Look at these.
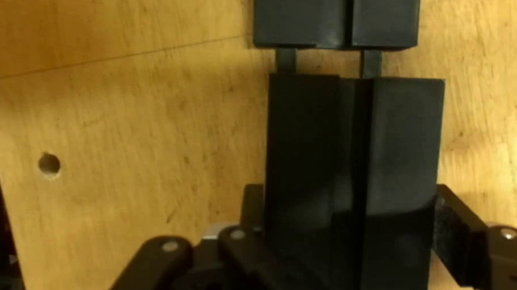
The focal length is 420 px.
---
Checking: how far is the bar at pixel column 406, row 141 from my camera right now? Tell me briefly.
About 14.3 centimeters from the camera.
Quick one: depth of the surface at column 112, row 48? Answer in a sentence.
I'd estimate 17.9 centimeters.
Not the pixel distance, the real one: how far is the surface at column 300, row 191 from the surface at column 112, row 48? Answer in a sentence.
That's roughly 10.1 centimeters.
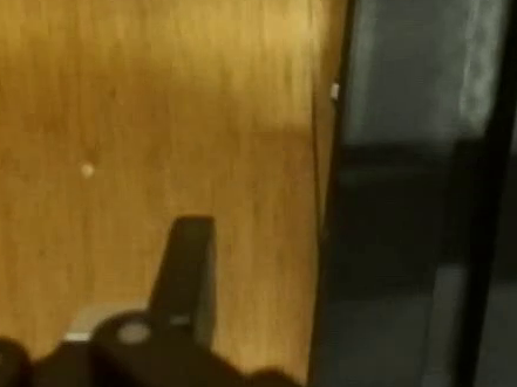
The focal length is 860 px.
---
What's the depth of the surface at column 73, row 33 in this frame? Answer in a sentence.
Its depth is about 19.6 centimeters.
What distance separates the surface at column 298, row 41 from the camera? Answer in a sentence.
That's 19.7 centimeters.
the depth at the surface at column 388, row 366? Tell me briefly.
Estimated at 21.3 centimeters.
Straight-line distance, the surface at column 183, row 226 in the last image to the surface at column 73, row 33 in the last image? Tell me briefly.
Around 6.9 centimeters.
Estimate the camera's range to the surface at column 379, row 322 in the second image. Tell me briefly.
20.9 centimeters, roughly.
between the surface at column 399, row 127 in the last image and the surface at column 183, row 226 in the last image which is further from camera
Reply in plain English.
Farther: the surface at column 399, row 127 in the last image
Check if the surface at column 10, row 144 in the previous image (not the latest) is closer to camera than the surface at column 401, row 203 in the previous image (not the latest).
No.
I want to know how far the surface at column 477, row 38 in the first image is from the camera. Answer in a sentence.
I'd estimate 17.3 centimeters.
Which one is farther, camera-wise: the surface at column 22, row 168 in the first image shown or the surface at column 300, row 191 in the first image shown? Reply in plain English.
The surface at column 22, row 168 in the first image shown.
